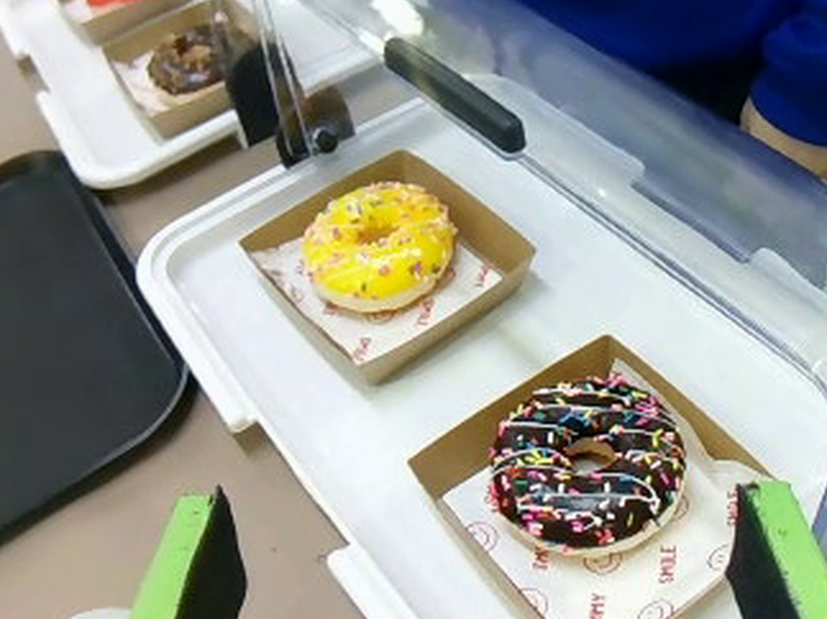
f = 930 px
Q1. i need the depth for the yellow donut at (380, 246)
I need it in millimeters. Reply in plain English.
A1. Seen from the camera, the yellow donut at (380, 246) lies at a depth of 549 mm.

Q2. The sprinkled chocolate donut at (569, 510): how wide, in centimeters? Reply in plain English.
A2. Measured across, the sprinkled chocolate donut at (569, 510) comes to 9.1 cm.

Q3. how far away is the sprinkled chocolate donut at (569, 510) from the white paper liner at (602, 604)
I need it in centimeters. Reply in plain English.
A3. Between the white paper liner at (602, 604) and the sprinkled chocolate donut at (569, 510), the distance is 4.9 cm.

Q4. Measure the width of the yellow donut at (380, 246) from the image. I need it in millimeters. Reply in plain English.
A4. The span of the yellow donut at (380, 246) from edge to edge is 91 mm.

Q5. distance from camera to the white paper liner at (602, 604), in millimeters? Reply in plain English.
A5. The white paper liner at (602, 604) appears at a camera distance of 404 mm.

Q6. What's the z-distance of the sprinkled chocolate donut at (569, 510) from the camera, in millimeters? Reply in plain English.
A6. The sprinkled chocolate donut at (569, 510) appears at a camera distance of 410 mm.

